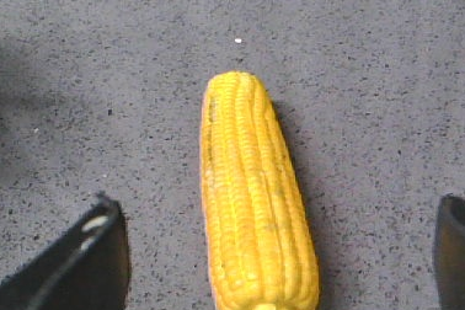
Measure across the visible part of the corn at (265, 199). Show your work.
Physical size: about 4.7 cm
Opposite edges: (204, 210), (299, 193)
Size in the image = sqrt((299 - 204)^2 + (210 - 193)^2) = 97 px
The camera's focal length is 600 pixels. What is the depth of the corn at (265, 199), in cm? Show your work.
Depth = focal length * physical size / size in the image = 600 * 4.7 / 97 = 29.1 cm
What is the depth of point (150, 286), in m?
0.31
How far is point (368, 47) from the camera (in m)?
0.44
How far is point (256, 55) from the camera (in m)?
0.44
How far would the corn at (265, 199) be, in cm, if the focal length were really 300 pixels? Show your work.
Depth = focal length * physical size / size in the image = 300 * 4.7 / 97 = 14.5 cm
